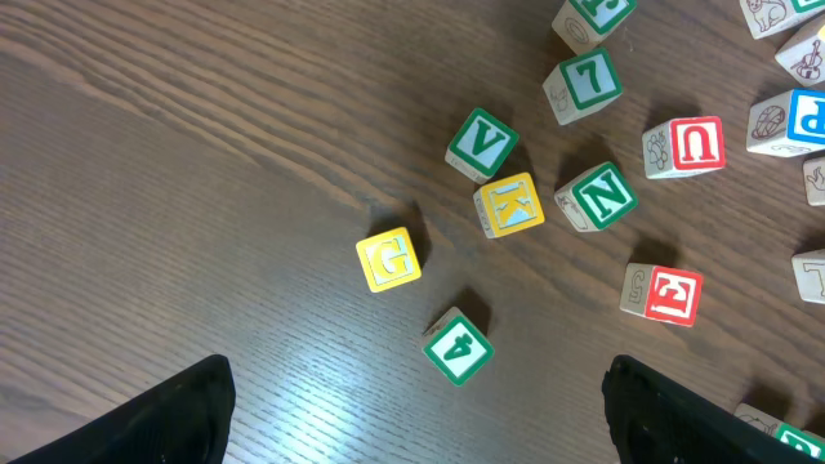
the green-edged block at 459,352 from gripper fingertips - 0.144 metres
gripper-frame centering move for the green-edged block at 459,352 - 0.025 metres right, then 0.090 metres down
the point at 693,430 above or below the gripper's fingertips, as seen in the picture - below
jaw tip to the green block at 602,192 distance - 0.185 metres
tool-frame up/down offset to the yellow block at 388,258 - 0.044 metres down
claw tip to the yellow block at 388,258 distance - 0.141 metres
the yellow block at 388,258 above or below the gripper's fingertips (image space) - above
